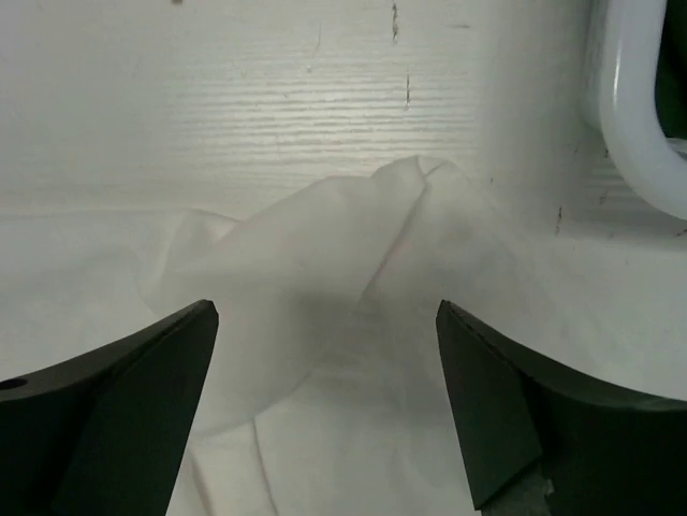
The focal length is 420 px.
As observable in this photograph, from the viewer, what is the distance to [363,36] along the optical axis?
0.685 ft

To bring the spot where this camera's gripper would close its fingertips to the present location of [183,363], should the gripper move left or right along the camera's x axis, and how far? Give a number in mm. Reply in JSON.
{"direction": "left", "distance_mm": 40}

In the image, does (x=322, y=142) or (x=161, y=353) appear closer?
(x=161, y=353)

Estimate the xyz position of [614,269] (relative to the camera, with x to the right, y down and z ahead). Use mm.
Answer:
(145, 3, 223)

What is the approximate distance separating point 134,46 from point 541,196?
0.227m

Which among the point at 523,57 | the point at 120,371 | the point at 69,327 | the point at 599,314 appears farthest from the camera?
the point at 69,327

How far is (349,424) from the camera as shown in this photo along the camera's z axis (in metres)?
0.251

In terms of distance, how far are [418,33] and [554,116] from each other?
0.080 metres

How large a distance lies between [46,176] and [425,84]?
0.703 ft

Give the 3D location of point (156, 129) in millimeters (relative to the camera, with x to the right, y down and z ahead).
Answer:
(-101, -73, 225)

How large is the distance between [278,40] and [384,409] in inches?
8.27

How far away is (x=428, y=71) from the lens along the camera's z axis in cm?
21.0

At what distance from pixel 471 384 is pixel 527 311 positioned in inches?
5.35

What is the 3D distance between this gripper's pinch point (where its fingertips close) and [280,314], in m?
0.097

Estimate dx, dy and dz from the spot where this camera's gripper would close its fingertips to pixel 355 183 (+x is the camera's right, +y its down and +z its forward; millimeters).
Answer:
(13, -60, 74)

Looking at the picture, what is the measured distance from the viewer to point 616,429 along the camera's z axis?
0.176 feet

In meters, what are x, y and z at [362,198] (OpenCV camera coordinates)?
(0.010, -0.035, 0.225)

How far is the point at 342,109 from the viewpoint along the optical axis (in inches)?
8.53

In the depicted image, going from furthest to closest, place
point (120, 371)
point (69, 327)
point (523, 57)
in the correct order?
point (69, 327)
point (523, 57)
point (120, 371)

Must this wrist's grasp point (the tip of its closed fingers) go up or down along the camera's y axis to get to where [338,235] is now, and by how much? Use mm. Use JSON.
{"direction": "up", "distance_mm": 32}

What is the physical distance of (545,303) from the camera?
22.9cm

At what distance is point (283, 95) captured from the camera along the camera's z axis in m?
0.217

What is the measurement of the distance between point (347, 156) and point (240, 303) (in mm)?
102

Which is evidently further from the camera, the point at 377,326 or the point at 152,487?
the point at 377,326

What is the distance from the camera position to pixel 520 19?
0.663ft

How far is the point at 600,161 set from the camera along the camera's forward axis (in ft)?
0.697

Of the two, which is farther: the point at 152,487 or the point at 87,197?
the point at 87,197
